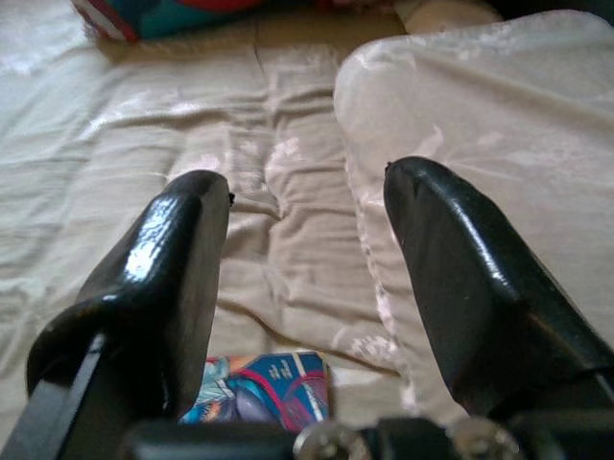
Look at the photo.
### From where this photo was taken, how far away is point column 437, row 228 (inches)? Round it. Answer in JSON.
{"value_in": 3}

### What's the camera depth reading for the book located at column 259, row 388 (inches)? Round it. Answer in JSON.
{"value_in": 13}

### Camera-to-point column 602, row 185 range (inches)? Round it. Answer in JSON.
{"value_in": 13}

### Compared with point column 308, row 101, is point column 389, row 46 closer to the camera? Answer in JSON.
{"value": true}

